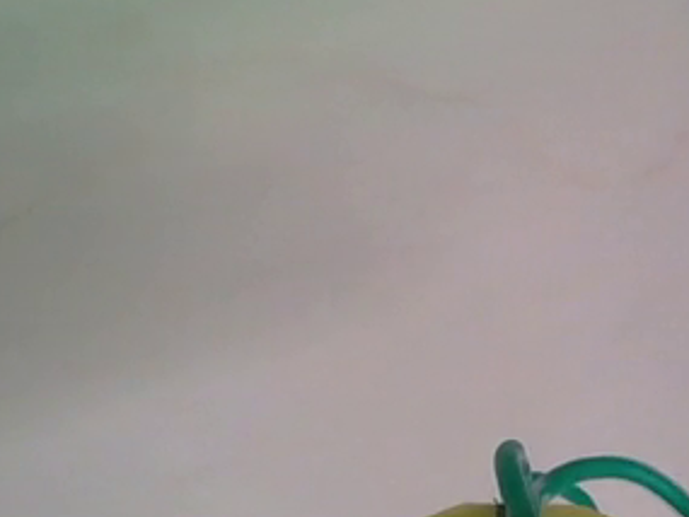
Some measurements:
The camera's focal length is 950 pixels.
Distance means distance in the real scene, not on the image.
<question>Measure how far pixel (363, 293) and pixel (32, 462) are from each other. A rough figure will do. Don't use digits.</question>
<answer>Seventy-nine millimetres</answer>
<question>Please report the distance between the lens and pixel (177, 240). A rough figure will do. Don't use digits.</question>
<answer>Two hundred eighteen millimetres</answer>
<question>Is pixel (32, 462) more distant from the camera than 110 millimetres? Answer yes or no.</question>
<answer>Yes</answer>
<question>As seen in the photo, which lies farther from the camera: pixel (54, 257) or pixel (530, 266)?</question>
<answer>Pixel (530, 266)</answer>
<question>Pixel (530, 266) from pixel (177, 240), distance? A rough figure will do. Don't use digits.</question>
<answer>Ninety-three millimetres</answer>
